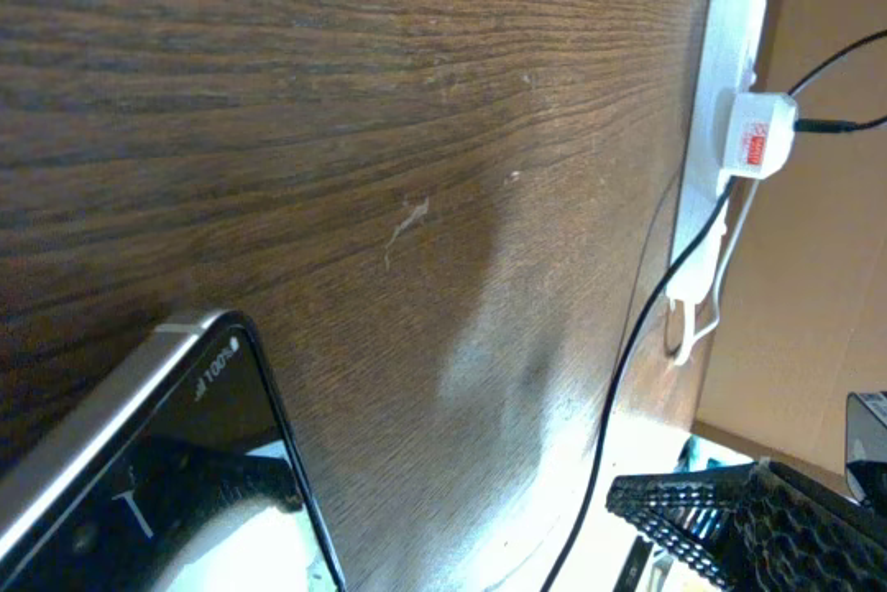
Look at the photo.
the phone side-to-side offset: 4.7 cm to the left
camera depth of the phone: 7.3 cm
